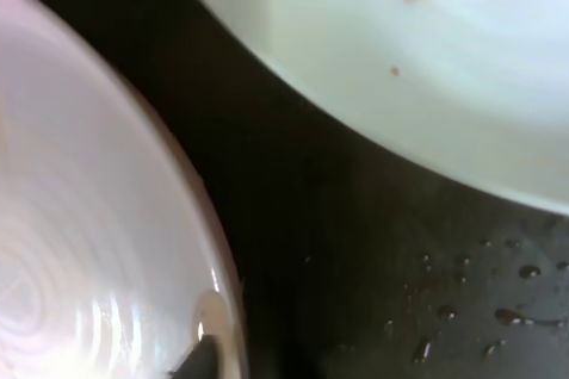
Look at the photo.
Measure the gap from the fingertips to the top plate at (482, 84). Measure in centimetres. Answer: 7.7
